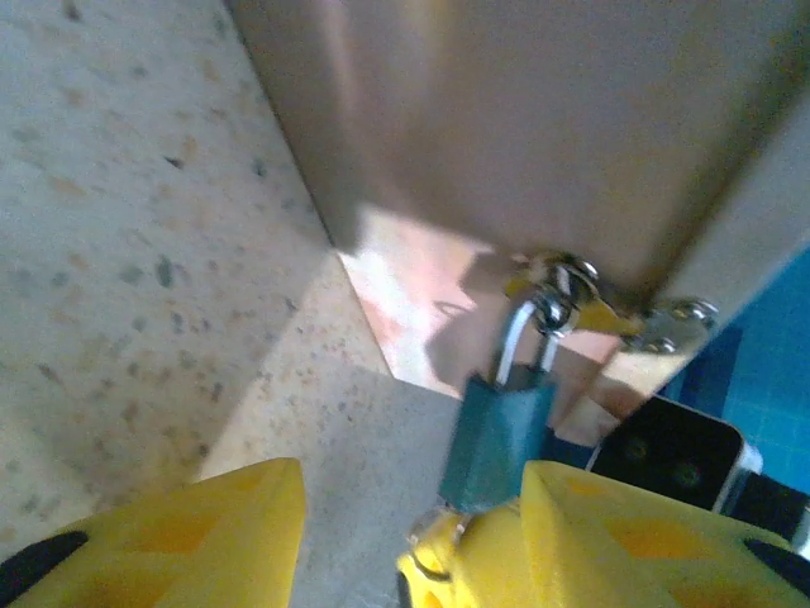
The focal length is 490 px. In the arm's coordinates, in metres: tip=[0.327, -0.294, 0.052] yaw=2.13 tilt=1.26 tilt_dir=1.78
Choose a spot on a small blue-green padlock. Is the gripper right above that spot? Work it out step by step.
Small blue-green padlock: pixel (499, 436)
Going straight down, the gripper lands at: (236, 423)
Error right in the picture ≈ 0.011 m
Error up in the picture ≈ 0.007 m, ignoring height (the point only appears below the landing spot because of the viewpoint)
Picture right, in the arm's axes = (cos(yaw), sin(yaw)) = (cos(2.13), sin(2.13)) = (-0.531, 0.848)
Picture up, in the arm's axes = (-sin(yaw), cos(yaw)) = (-0.848, -0.531)
Move = error right · picture right + error up · picture up = 0.011 · (-0.531, 0.848) + 0.007 · (-0.848, -0.531) = (-0.012, 0.006) m
Goal = tip + move = (0.327, -0.294) + (-0.012, 0.006) = (0.315, -0.288) m
Length of the move = √((-0.012)² + 0.006²) = 0.013 m
Lined up (within 0.02 m)? 0.013 < 0.02, so yes
